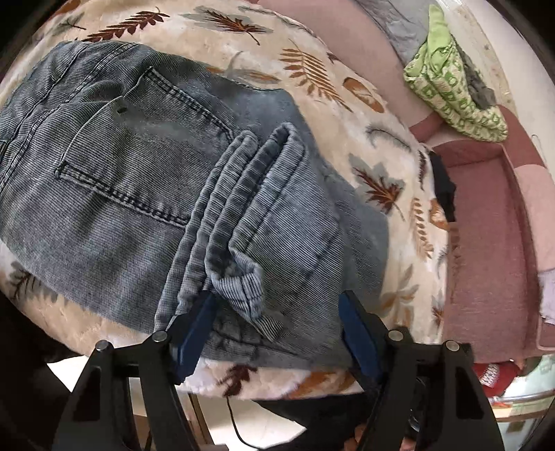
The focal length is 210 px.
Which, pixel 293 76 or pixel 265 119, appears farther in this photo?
pixel 293 76

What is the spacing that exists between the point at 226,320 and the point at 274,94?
8.21 inches

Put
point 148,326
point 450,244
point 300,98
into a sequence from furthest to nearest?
point 450,244
point 300,98
point 148,326

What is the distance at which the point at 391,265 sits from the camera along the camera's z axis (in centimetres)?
27.6

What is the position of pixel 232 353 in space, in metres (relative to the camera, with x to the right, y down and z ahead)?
(-0.029, 0.076, 0.124)

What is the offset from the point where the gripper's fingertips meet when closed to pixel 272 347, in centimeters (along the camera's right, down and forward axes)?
(-0.3, 4.1, 0.5)

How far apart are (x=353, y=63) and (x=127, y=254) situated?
0.66 m

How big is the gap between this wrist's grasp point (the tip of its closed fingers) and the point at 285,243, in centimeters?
3.2

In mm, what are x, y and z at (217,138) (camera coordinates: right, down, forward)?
(-47, -79, 150)

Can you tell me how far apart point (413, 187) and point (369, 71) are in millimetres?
365

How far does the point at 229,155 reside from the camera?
0.487 feet

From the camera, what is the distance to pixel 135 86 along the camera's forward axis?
102mm

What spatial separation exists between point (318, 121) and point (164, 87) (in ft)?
0.65

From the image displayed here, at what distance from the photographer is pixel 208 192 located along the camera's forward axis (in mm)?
137

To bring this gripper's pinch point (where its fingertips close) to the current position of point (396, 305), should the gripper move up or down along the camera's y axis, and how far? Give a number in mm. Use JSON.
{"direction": "down", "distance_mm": 65}

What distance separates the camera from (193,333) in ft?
0.25

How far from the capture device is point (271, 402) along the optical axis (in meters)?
0.32

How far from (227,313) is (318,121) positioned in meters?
0.25

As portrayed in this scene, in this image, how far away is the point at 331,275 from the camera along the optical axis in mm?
151

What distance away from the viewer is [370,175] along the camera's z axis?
29.5cm

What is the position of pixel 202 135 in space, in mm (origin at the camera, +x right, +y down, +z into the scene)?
(-57, -79, 143)

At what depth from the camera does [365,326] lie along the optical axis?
0.08 metres

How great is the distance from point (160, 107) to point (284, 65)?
0.23m

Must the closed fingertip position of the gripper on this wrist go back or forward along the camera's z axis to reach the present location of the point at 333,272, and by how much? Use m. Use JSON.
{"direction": "forward", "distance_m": 0.021}

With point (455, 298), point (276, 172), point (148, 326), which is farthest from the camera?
point (455, 298)

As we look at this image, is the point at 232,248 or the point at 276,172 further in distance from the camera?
the point at 276,172

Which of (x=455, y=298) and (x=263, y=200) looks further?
(x=455, y=298)
